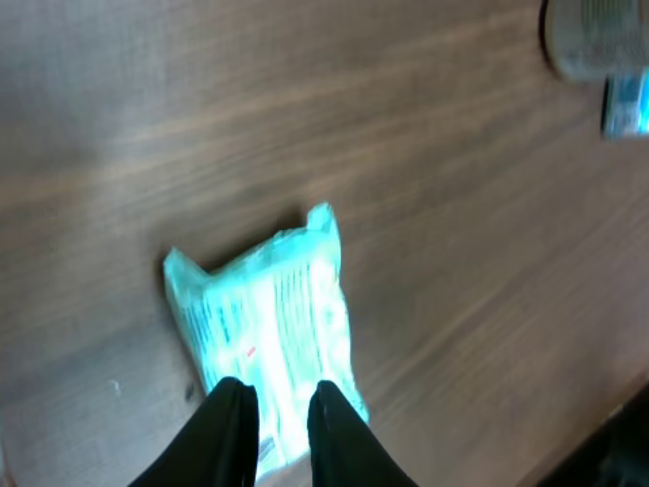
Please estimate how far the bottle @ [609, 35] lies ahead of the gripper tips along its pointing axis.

18 centimeters.

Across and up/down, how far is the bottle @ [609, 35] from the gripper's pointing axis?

Right: 17 centimeters / up: 7 centimeters.

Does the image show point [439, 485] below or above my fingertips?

Below.

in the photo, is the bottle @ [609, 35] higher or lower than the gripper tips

Higher.

